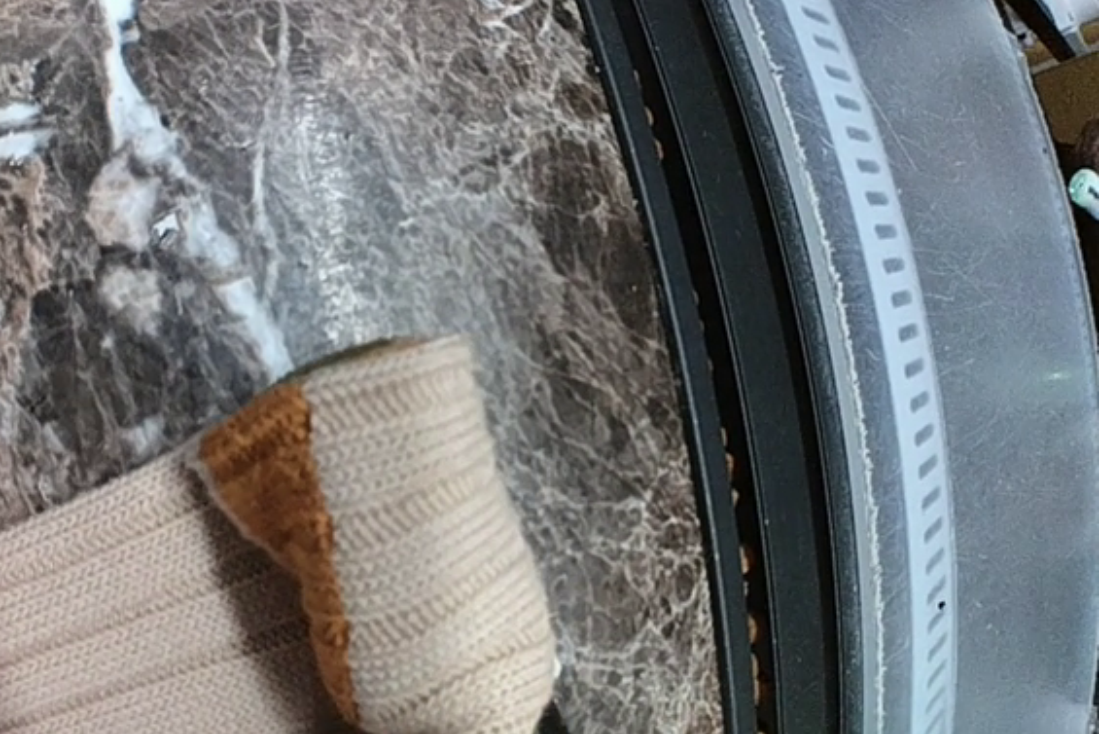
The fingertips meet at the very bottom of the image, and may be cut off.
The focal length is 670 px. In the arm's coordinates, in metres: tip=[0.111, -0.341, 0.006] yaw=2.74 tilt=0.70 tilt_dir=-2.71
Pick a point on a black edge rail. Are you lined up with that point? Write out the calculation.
Black edge rail: at (734, 333)
Where the gripper would land if lowered vertically: (448, 704)
Gap right in the image ≈ 0.073 m
Gap up in the image ≈ 0.065 m
Image right, in the arm's axes = (cos(yaw), sin(yaw)) = (cos(2.74), sin(2.74)) = (-0.920, 0.391)
Image up, in the arm's axes = (-sin(yaw), cos(yaw)) = (-0.391, -0.920)
Move = gap right × image right + gap up × image up = 0.073 × (-0.920, 0.391) + 0.065 × (-0.391, -0.920) = (-0.093, -0.031) m
Goal = tip + move = (0.111, -0.341) + (-0.093, -0.031) = (0.018, -0.372) m
Length of the move = √((-0.093)² + (-0.031)²) = 0.098 m
Lined up (within 0.02 m)? 0.098 ≥ 0.02, so no
